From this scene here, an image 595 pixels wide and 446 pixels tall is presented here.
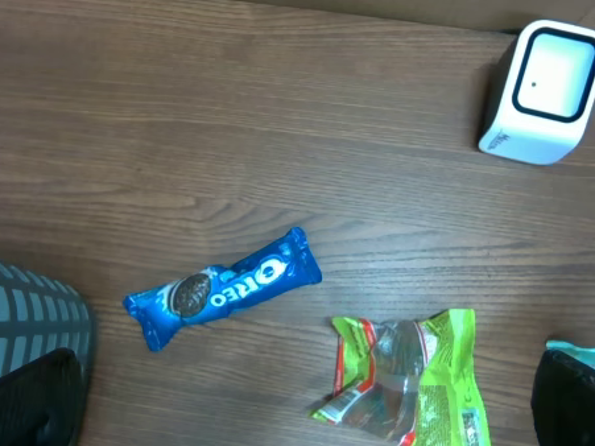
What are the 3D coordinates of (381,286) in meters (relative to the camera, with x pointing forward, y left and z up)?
(0.457, -0.090, -0.068)

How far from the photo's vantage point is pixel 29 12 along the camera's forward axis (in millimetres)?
525

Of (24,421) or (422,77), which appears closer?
(24,421)

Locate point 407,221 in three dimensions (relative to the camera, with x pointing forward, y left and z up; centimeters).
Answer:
(47.1, -12.0, 0.2)

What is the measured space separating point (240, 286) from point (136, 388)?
0.498 feet

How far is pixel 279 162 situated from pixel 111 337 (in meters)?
0.258

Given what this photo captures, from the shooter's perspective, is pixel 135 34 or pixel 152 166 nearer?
pixel 152 166

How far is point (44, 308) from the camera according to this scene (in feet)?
1.078

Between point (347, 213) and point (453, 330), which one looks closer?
point (453, 330)

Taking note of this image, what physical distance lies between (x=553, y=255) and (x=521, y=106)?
6.53 inches

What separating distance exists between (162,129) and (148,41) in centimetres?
11.7

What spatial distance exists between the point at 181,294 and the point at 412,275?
240 mm

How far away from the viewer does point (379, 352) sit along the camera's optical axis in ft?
1.345

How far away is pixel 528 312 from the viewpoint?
451mm

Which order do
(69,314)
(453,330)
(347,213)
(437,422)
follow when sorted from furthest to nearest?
(347,213) > (453,330) > (437,422) > (69,314)

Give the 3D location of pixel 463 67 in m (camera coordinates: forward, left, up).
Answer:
(0.508, -0.198, 0.185)

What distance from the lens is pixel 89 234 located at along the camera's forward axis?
0.469m

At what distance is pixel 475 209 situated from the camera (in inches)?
18.64

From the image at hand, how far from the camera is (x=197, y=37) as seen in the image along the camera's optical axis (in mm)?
517

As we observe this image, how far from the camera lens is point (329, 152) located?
48.7 cm

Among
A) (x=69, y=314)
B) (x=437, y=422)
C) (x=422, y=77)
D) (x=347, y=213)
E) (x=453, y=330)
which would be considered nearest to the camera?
(x=69, y=314)

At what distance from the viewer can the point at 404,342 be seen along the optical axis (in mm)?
402

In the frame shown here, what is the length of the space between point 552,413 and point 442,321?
368 millimetres
